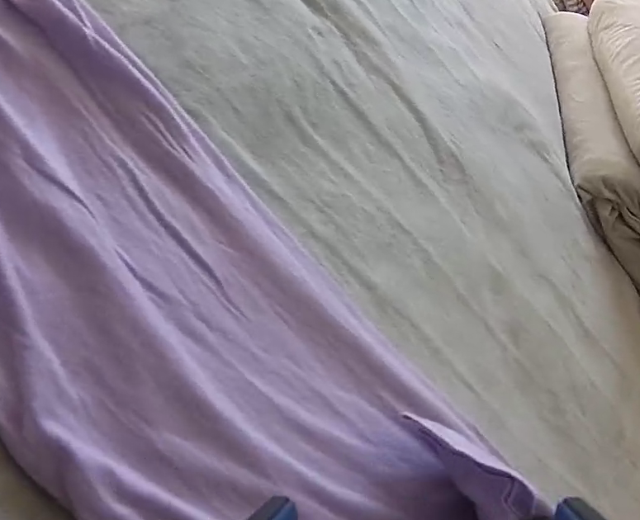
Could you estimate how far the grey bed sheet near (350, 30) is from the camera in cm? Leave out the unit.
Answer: 41.4
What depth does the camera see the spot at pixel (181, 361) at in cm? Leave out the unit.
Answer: 19.2
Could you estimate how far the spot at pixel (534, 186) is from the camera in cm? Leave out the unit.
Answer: 57.6
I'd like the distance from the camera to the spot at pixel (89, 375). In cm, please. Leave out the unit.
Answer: 16.9
